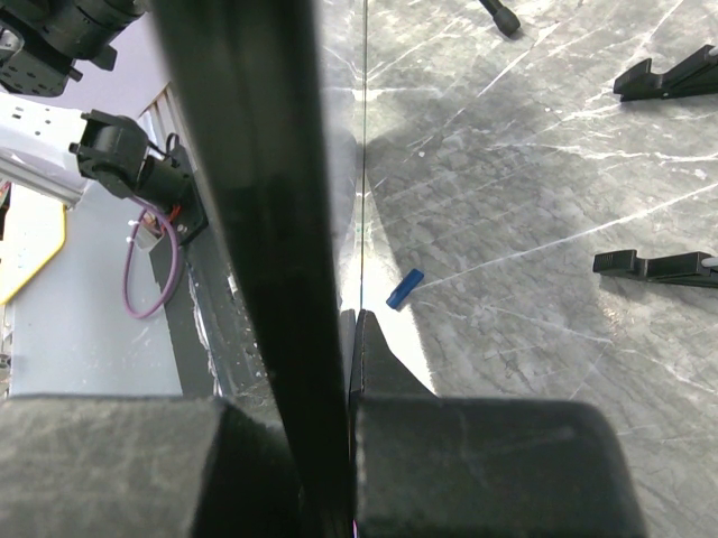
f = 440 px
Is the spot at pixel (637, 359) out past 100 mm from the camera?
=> yep
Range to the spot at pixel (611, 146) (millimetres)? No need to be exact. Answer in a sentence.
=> The range from the camera to the spot at pixel (611, 146) is 343 mm.
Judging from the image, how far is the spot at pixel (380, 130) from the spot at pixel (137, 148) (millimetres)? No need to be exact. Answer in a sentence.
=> The distance of the spot at pixel (380, 130) from the spot at pixel (137, 148) is about 317 mm.
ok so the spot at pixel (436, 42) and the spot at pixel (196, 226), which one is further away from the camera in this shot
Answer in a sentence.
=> Of the spot at pixel (436, 42) and the spot at pixel (196, 226), the more remote from the camera is the spot at pixel (196, 226).
